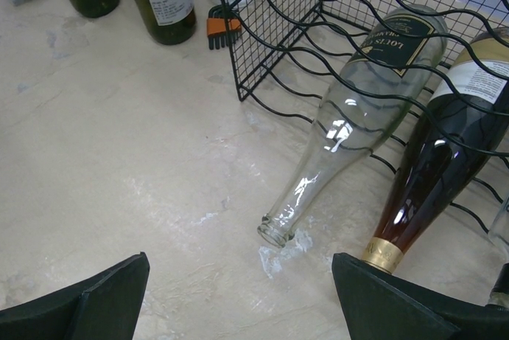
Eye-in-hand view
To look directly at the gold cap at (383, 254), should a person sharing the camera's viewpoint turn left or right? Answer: Right.
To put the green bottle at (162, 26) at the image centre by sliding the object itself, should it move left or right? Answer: Right.
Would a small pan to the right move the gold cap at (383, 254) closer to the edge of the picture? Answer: No.
